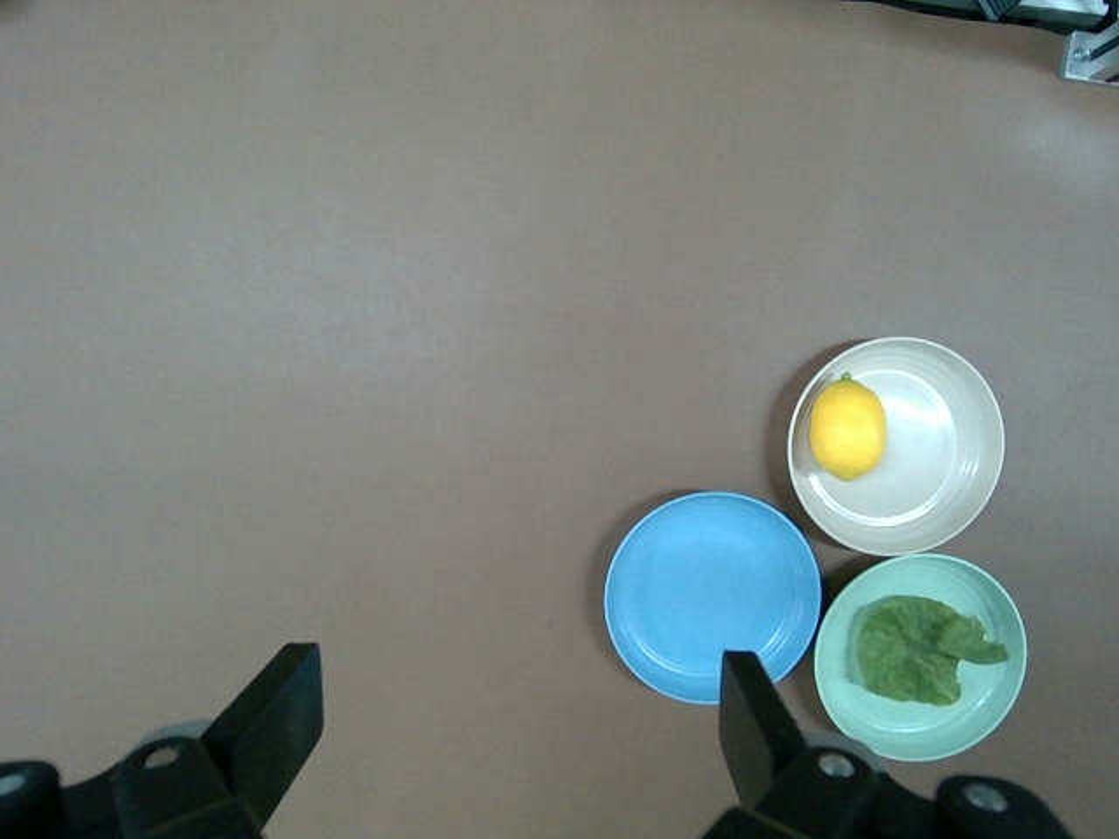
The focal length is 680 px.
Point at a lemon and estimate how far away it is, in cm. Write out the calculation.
Pixel: (848, 415)
Opposite edges: (847, 373), (847, 479)
Size in pixels = 479 − 373 = 106 px
Real size ≈ 9.4 cm
Distance = focal length × real size / size in pixels = 680 × 9.4 / 106 = 60.3 cm
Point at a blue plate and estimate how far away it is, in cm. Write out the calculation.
Pixel: (712, 575)
Opposite edges: (611, 632), (814, 557)
Size in pixels = √((814 − 611)² + (632 − 557)²) = 216 px
Real size ≈ 19.6 cm
Distance = focal length × real size / size in pixels = 680 × 19.6 / 216 = 61.7 cm
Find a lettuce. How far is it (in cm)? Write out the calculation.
Pixel: (915, 638)
Opposite edges: (857, 641), (1004, 661)
Size in pixels = √((1004 − 857)² + (661 − 641)²) = 148 px
Real size ≈ 13.1 cm
Distance = focal length × real size / size in pixels = 680 × 13.1 / 148 = 60.2 cm
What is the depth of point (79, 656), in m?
0.630
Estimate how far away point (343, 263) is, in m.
0.610
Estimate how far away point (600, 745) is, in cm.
64.3
